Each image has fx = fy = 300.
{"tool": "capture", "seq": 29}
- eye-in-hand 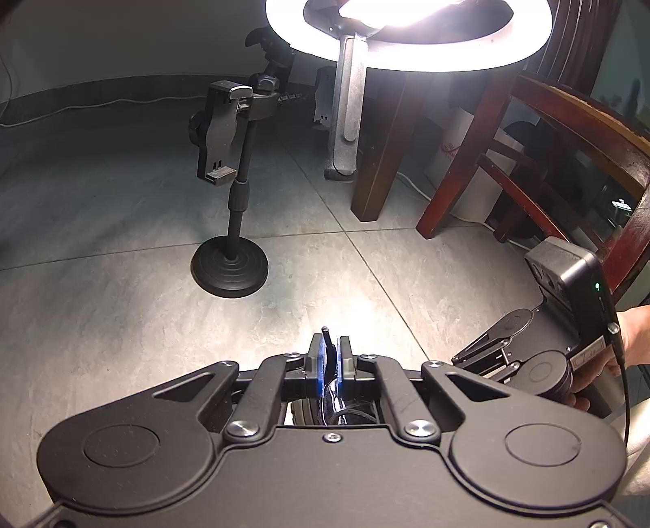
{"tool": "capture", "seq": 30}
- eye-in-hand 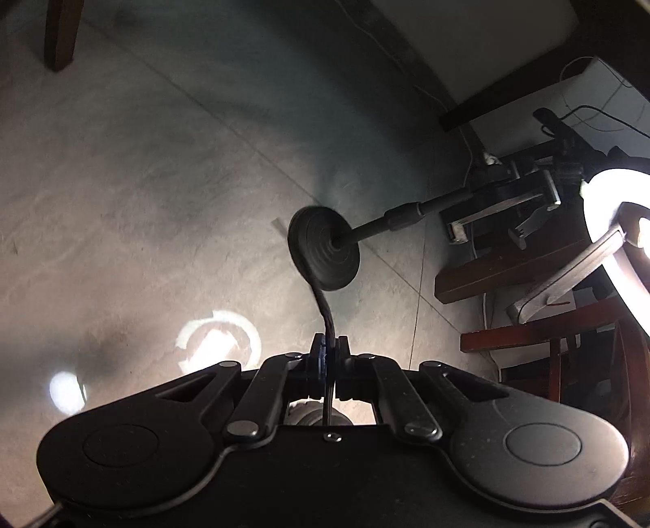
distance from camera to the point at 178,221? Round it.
27 cm from the camera.

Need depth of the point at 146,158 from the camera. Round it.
25 cm.

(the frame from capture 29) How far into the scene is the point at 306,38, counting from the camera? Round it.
19 cm.

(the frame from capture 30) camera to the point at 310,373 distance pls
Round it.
Approximately 11 cm.

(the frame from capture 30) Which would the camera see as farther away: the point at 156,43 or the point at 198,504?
The farther one is the point at 156,43.

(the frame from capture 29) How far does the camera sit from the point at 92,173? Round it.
About 47 cm.

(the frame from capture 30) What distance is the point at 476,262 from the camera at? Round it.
About 53 cm from the camera.

